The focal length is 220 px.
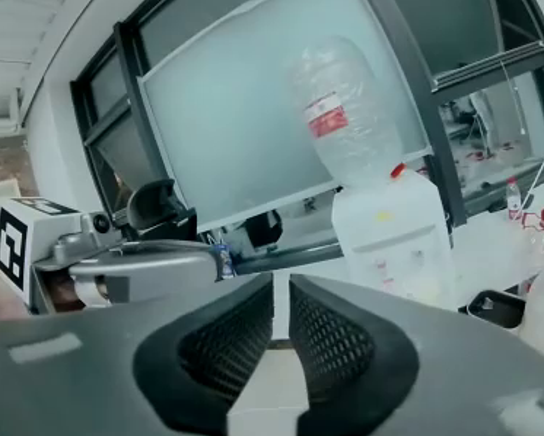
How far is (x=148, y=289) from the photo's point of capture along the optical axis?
13.6cm

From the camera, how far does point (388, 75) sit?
34.04 inches

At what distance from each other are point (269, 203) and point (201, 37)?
116.4 cm

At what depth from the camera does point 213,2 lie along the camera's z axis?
3.271 feet

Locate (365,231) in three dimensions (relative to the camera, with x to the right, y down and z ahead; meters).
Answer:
(0.252, 0.042, 0.578)

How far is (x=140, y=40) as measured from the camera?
126.4cm

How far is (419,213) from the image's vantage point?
51.7 cm

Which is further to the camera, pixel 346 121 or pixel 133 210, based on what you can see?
pixel 133 210

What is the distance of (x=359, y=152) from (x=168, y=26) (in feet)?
5.577

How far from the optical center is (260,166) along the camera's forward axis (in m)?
1.276

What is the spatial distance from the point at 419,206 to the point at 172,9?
1955 mm

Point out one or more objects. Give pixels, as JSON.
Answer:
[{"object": "white water dispenser", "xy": [391, 232]}]

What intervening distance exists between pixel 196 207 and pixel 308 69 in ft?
4.252

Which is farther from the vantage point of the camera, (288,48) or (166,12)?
(166,12)

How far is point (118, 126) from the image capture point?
1.583m

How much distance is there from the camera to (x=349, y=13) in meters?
0.789

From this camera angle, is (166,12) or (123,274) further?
(166,12)

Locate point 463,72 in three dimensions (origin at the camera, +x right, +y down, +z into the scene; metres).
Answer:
(0.915, -0.640, 0.682)
